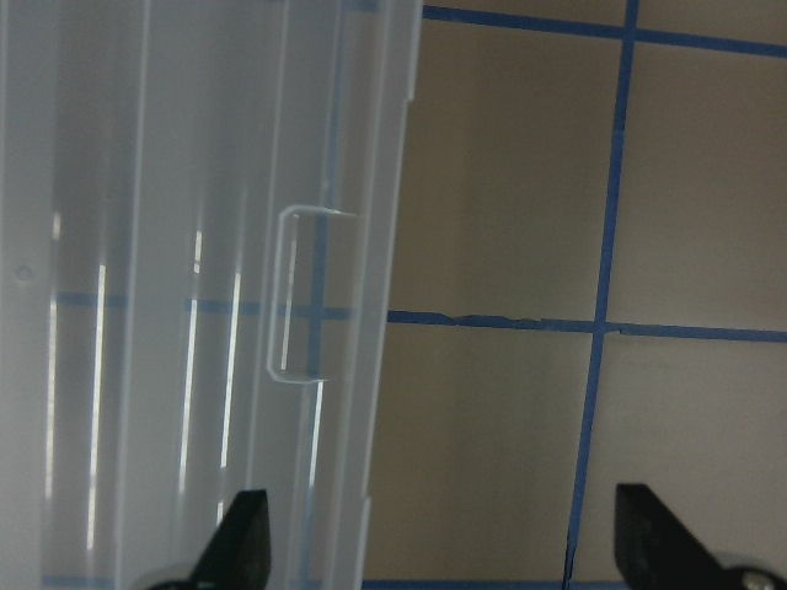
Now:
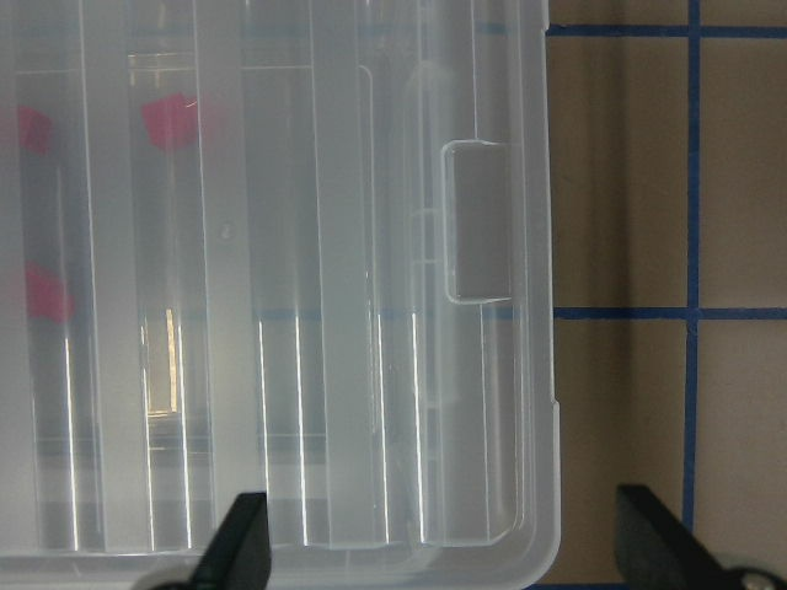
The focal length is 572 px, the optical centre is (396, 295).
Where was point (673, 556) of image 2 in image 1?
on the gripper
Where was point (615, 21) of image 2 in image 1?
out of view
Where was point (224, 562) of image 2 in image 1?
on the gripper
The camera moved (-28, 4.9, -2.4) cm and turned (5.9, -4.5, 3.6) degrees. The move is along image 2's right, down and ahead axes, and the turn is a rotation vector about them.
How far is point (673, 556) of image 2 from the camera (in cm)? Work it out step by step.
Same point in image 1: it moves with the camera, so can't triangulate
Depth by eye ≈ 11.4 cm
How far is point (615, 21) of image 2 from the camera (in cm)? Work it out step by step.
Same point in image 1: out of view, so can't triangulate
Depth by eye ≈ 48.2 cm
